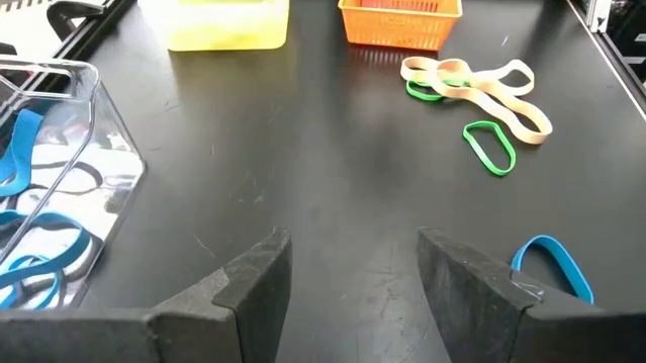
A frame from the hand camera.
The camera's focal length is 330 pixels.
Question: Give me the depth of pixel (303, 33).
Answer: 47.8 cm

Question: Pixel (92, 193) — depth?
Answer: 32.5 cm

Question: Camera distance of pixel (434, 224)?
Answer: 29.8 cm

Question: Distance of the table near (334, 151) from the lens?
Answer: 35.0 cm

